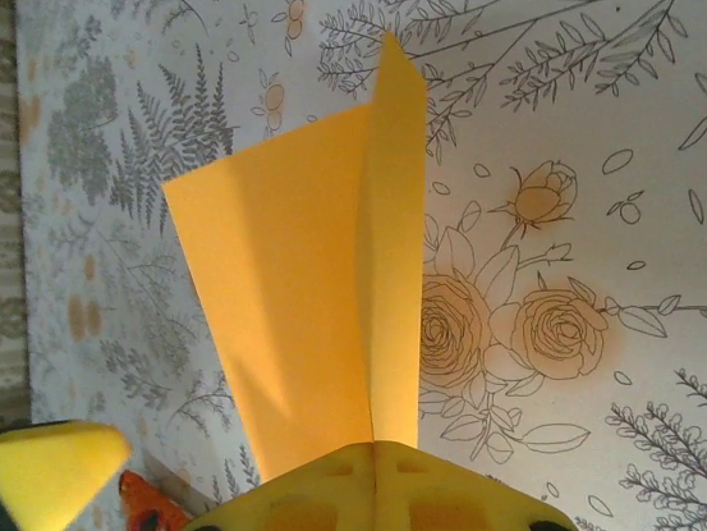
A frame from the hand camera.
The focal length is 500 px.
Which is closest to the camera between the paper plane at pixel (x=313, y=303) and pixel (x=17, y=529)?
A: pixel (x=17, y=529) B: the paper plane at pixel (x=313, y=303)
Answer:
B
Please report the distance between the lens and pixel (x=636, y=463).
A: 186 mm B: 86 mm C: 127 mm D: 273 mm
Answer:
C
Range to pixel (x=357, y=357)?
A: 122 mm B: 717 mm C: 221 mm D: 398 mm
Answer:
A
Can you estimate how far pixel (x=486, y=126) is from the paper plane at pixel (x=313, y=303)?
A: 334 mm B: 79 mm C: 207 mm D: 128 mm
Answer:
B
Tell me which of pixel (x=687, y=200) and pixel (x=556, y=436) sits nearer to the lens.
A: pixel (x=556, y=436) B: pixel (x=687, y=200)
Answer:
B
